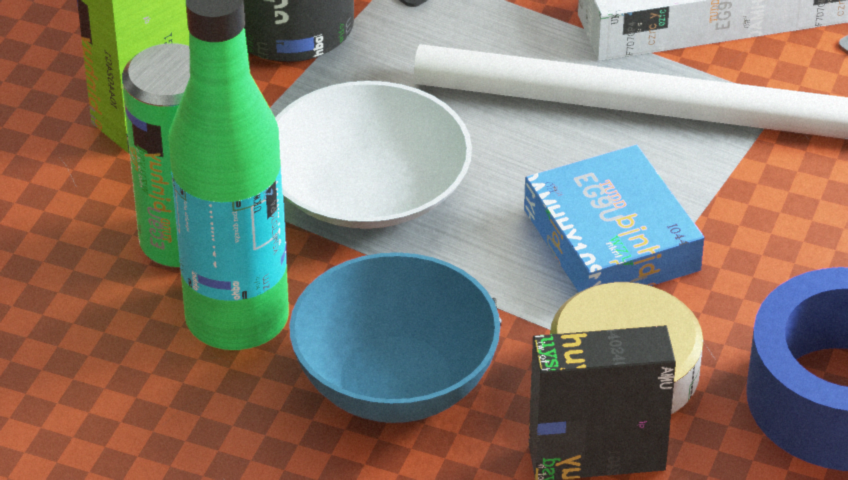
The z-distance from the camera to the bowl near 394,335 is 149 centimetres.
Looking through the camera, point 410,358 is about 148 centimetres away.
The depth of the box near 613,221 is 153 centimetres.
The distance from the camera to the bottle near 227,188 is 141 centimetres.
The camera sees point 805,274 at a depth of 147 centimetres.
